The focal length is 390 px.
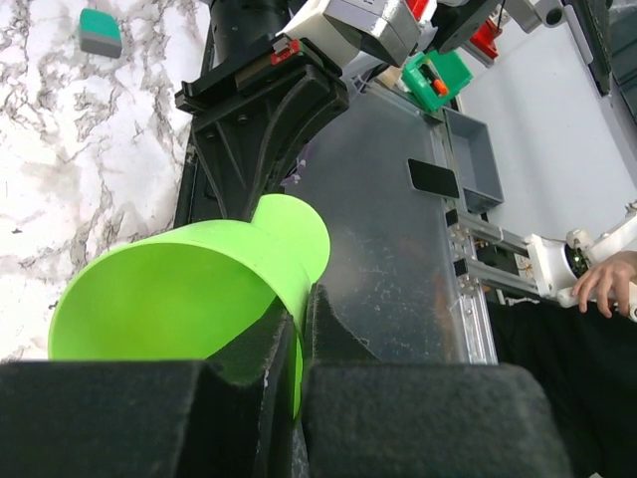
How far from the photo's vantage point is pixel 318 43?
22.9cm

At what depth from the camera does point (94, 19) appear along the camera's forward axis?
1.549 ft

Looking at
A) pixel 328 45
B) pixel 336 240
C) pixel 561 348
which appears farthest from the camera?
pixel 561 348

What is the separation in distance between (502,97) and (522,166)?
0.55 meters

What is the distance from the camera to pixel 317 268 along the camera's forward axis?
10.54 inches

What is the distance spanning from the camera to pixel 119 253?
0.13 metres

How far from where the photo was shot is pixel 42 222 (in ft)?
1.24

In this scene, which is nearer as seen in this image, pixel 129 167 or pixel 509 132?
pixel 129 167

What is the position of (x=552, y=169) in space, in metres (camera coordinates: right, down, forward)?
(1.349, -0.432, 2.257)

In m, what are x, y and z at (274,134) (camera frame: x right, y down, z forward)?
(-0.030, -0.069, 0.249)

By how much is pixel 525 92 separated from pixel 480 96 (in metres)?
0.34

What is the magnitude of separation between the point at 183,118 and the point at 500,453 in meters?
0.56

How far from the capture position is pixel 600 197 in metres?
2.03

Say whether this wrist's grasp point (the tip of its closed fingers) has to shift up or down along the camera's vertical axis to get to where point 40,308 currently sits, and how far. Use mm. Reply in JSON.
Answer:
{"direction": "down", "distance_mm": 40}

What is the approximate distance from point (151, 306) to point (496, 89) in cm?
300.9

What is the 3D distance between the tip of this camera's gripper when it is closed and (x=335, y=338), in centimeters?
5.7

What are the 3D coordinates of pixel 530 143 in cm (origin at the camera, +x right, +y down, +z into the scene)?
(129.2, -61.8, 239.1)

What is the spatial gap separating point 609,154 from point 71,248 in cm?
246.0

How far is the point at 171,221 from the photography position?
46.0 cm

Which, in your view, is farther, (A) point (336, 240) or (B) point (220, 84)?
(A) point (336, 240)

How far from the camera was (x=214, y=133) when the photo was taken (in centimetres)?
27.1

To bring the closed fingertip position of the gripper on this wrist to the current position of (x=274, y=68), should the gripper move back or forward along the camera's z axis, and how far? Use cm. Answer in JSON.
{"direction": "forward", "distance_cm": 7.9}

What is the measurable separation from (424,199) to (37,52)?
64.8 cm

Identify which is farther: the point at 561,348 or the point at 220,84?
the point at 561,348

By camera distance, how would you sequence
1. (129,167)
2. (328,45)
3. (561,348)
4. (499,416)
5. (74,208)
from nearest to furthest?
(499,416) < (328,45) < (74,208) < (129,167) < (561,348)

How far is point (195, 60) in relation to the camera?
571mm

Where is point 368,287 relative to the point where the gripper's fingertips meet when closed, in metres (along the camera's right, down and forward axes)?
(0.080, 0.048, 0.458)
